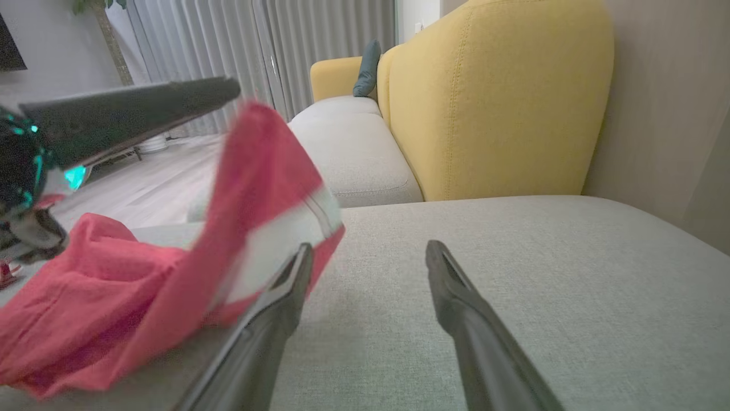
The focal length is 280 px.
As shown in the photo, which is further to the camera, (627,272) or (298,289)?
(627,272)

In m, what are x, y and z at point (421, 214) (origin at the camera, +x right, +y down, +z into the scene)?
(0.080, -0.020, 0.402)

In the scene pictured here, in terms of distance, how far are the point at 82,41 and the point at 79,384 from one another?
3.817 metres

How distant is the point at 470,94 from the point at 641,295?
384 millimetres

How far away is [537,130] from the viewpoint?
49.7 centimetres

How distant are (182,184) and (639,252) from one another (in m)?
2.239

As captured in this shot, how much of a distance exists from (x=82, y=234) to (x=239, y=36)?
3857mm

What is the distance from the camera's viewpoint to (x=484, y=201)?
45.3 cm

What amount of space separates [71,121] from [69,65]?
366.1 centimetres

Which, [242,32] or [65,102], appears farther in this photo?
[242,32]

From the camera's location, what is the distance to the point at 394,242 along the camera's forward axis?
33.2 cm

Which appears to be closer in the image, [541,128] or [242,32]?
[541,128]

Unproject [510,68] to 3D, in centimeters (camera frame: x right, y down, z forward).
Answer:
(23.9, -26.3, 45.4)

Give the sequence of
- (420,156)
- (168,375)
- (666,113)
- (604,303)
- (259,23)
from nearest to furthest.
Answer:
1. (168,375)
2. (604,303)
3. (666,113)
4. (420,156)
5. (259,23)

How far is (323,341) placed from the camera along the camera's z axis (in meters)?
0.221

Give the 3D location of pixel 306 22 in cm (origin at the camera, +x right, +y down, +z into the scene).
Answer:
(-65.8, -231.7, 310.3)

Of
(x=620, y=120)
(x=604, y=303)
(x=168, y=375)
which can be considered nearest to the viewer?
(x=168, y=375)

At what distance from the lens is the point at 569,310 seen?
0.227m

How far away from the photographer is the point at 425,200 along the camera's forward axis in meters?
0.678

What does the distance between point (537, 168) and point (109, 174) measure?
3.167 meters

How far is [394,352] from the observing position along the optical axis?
208 mm

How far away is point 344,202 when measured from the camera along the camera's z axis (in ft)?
2.048

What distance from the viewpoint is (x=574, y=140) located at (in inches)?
19.97
